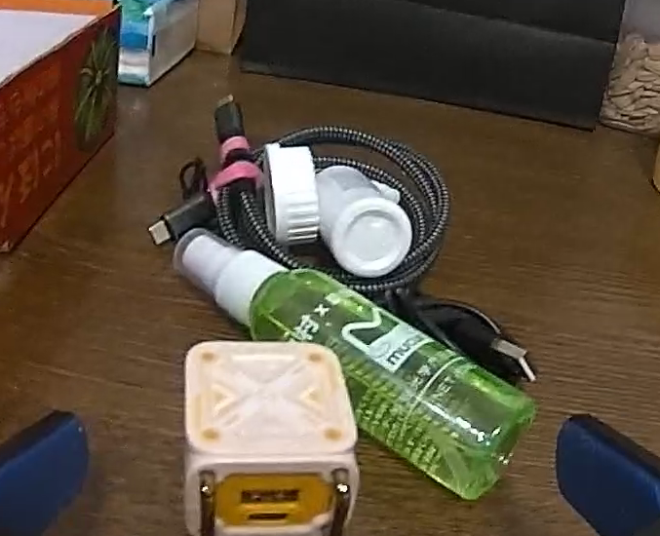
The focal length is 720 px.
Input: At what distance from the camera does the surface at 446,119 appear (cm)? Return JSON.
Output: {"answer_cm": 46}
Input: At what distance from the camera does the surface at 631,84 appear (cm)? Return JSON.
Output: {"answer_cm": 48}
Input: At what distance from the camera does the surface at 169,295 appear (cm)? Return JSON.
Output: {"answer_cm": 26}
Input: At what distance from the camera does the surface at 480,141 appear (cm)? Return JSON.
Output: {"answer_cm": 43}
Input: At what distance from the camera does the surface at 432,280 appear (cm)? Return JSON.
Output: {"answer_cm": 29}
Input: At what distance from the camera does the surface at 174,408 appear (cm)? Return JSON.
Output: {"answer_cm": 21}
